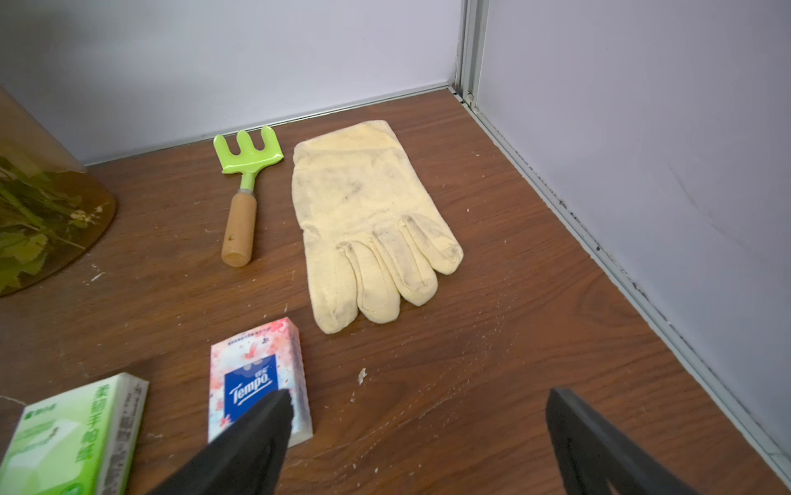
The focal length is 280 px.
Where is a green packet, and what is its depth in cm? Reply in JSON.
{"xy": [94, 461], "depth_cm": 16.0}
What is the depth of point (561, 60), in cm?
30.3
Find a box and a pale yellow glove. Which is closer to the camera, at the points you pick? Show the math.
Box: at (256, 359), depth ≈ 18.9 cm
Pale yellow glove: at (377, 236), depth ≈ 27.2 cm
Depths: 18.9 < 27.2
Answer: box
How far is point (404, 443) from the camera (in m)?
0.183
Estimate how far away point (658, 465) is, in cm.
6.4
